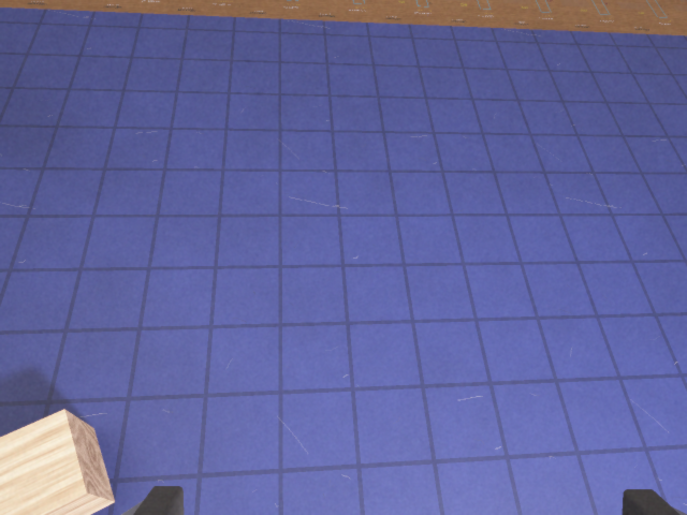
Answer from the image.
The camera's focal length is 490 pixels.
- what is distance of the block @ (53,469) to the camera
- 27.9 centimeters
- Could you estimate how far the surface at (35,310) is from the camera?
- 38.2 centimeters
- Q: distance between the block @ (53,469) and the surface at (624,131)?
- 61.2 centimeters
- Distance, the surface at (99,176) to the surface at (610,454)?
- 48.6 centimeters
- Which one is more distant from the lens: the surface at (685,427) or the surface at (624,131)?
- The surface at (624,131)
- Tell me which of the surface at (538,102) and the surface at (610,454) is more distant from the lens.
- The surface at (538,102)
